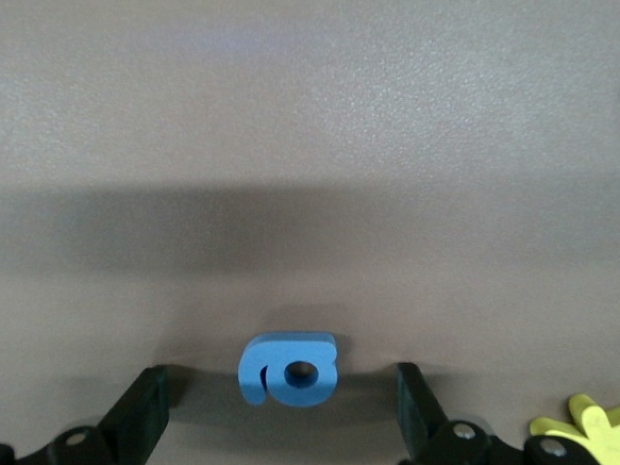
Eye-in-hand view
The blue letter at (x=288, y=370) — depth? About 5.4 in
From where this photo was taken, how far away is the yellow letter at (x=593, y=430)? About 5.1 in
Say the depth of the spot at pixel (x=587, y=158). About 4.9 in
